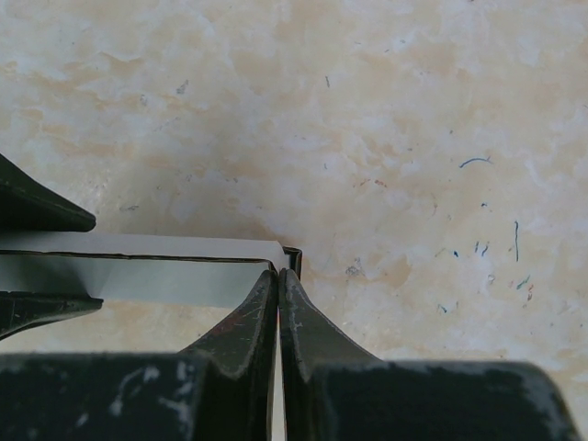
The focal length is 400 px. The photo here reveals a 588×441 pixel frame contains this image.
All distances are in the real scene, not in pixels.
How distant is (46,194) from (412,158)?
196 mm

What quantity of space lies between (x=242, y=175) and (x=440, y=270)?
13.3 centimetres

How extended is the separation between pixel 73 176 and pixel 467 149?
244 mm

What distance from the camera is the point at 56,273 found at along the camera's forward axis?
0.153 metres

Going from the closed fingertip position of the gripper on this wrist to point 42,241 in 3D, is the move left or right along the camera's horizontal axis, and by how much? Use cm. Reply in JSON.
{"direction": "left", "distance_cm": 9.1}

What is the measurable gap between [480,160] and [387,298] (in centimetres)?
10.4

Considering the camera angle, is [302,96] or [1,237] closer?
[1,237]

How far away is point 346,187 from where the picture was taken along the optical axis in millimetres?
244

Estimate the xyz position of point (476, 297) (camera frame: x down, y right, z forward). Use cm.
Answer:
(4.6, 10.9, 23.8)

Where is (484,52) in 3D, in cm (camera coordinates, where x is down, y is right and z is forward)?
(-10.8, 12.3, 25.6)

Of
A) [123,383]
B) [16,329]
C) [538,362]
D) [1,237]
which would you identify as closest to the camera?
[123,383]

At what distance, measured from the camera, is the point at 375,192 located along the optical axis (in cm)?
24.4

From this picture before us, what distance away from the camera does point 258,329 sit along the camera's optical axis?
0.291 feet

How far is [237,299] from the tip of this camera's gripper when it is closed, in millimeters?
21

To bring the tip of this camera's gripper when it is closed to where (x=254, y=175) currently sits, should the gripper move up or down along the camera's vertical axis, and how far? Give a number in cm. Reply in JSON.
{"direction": "up", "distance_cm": 4.9}

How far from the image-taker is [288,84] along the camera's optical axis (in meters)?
0.250

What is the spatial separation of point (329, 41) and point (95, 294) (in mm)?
201

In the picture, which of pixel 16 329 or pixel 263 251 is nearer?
pixel 16 329

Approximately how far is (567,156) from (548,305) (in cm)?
9.4

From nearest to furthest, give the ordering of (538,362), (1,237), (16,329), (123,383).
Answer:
(123,383), (16,329), (1,237), (538,362)

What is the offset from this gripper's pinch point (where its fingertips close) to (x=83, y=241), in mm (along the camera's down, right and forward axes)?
(-13, -76, 4)

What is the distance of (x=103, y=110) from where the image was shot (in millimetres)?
245

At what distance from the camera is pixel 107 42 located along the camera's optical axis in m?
0.250

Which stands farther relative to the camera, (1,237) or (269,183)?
(269,183)

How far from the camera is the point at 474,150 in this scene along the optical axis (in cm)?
24.8

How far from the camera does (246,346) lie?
7.9 centimetres

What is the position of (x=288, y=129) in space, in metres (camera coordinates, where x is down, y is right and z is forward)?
(-0.057, -0.003, 0.247)
